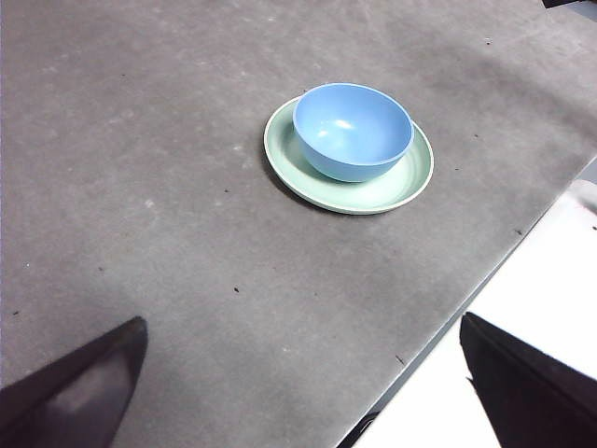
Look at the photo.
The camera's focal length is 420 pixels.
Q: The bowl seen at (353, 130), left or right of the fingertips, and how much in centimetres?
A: right: 5.8
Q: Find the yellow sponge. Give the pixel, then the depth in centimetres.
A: no yellow sponge visible
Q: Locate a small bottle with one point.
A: not in view
